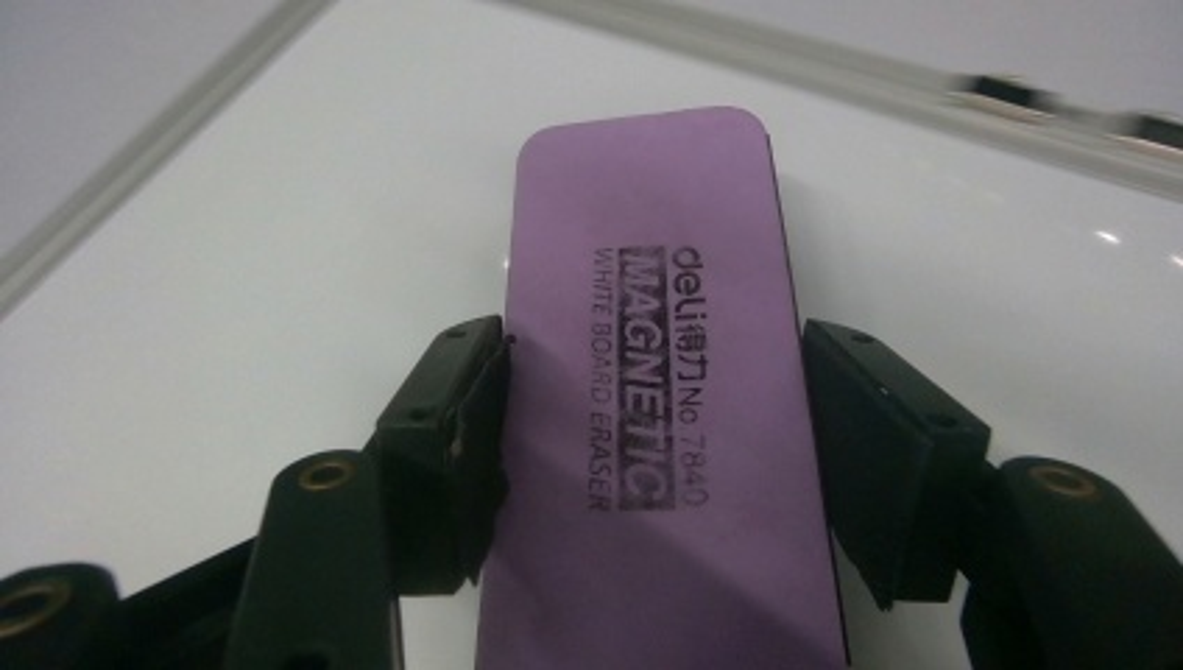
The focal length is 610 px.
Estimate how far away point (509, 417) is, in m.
0.09
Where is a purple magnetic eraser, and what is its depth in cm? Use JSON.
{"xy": [659, 568], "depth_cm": 7.7}
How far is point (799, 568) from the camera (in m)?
0.07
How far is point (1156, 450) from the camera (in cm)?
10.7
